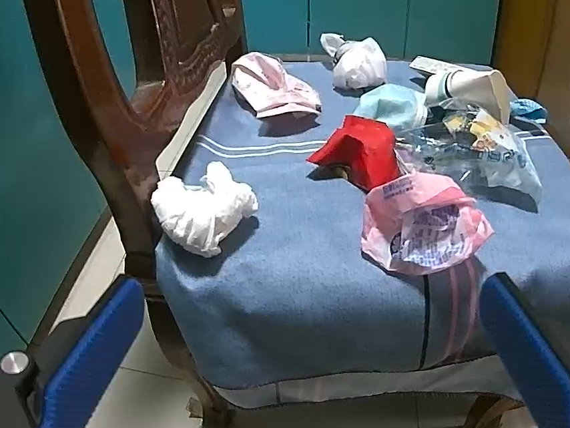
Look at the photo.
Planning a pinch grasp: is the pink plastic bag at <420, 222> narrower than the 7.1 inches finger gap? yes
Distance, the blue cloth at <290, 300> to the white tissue at <197, 216>, in inches? No need to be exact. 3
